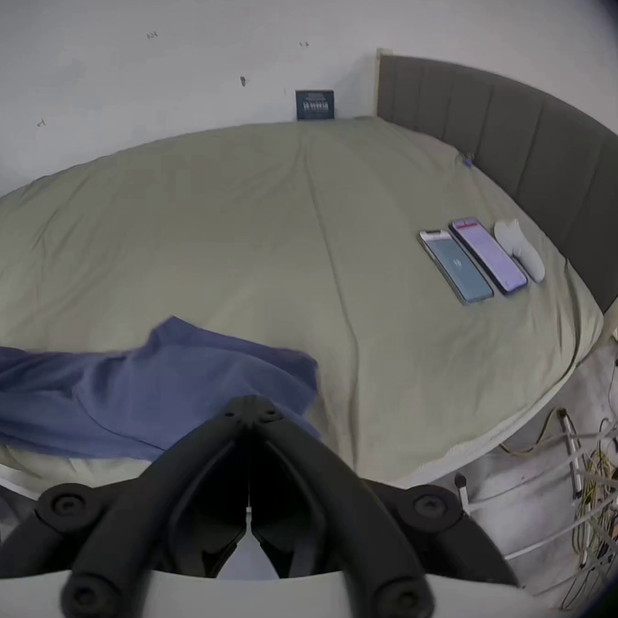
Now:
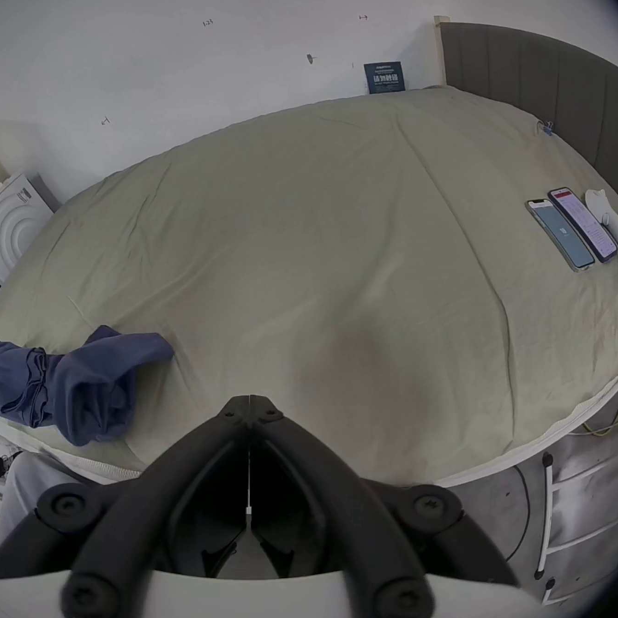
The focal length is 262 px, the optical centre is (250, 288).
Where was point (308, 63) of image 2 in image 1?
[240, 85]
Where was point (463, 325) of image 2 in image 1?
[302, 359]
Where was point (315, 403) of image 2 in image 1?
[144, 421]
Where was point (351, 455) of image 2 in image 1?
hidden
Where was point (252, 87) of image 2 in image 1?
[182, 105]
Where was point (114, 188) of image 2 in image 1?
[36, 193]
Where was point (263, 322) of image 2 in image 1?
[115, 342]
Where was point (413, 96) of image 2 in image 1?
[336, 125]
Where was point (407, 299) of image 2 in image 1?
[248, 330]
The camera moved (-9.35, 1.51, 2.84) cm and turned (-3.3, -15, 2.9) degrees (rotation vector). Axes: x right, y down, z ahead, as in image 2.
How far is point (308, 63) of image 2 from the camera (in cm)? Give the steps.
Match in image 1: (240, 85)
Lens distortion: too large to triangulate
Estimated depth ≈ 79.3 cm
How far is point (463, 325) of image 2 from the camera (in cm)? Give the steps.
Match in image 1: (302, 359)
Lens distortion: too large to triangulate
Estimated depth ≈ 20.4 cm
